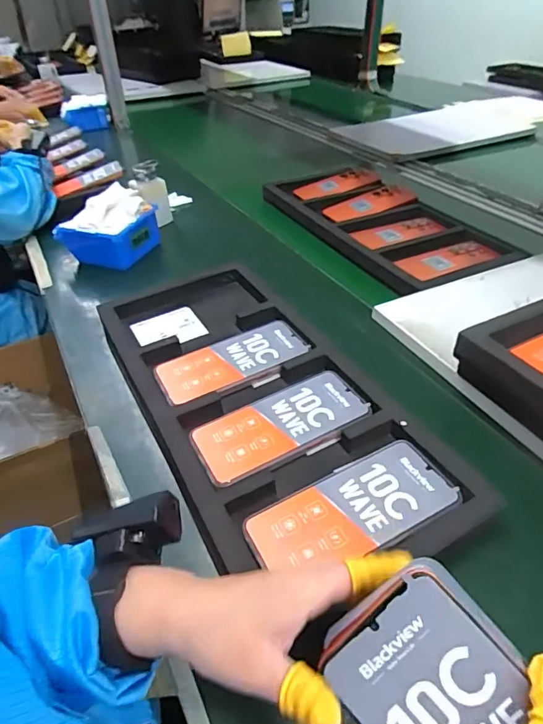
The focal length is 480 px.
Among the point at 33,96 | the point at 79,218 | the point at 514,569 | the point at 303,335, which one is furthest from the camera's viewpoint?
the point at 33,96

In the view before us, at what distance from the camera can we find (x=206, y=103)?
1.855 m

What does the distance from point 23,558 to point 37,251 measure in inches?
26.20

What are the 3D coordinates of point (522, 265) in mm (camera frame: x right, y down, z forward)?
(375, -145, 712)

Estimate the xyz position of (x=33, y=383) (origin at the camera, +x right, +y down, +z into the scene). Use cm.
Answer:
(-53.0, 4.7, 105.6)

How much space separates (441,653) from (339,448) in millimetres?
249

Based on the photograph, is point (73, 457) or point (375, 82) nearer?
point (73, 457)

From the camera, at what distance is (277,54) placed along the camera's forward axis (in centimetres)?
223.4

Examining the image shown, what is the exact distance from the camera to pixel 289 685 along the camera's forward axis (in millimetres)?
229

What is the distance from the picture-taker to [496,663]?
227 millimetres

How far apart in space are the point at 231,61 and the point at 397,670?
2630 millimetres

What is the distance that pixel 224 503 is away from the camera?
39.7 cm

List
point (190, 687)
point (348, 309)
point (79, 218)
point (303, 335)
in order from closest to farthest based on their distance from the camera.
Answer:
1. point (190, 687)
2. point (303, 335)
3. point (348, 309)
4. point (79, 218)

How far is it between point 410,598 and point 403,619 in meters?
0.010

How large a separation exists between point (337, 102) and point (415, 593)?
207.8 centimetres

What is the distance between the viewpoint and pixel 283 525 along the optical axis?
1.271 feet

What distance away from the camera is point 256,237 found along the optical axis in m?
0.823

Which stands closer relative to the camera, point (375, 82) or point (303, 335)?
point (303, 335)

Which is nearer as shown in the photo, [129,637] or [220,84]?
[129,637]

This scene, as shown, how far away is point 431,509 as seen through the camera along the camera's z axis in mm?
388

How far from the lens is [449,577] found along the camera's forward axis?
244 millimetres

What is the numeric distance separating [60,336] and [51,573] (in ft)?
1.212

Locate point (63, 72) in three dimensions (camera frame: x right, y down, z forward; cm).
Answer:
(-92.1, -128.2, 210.3)
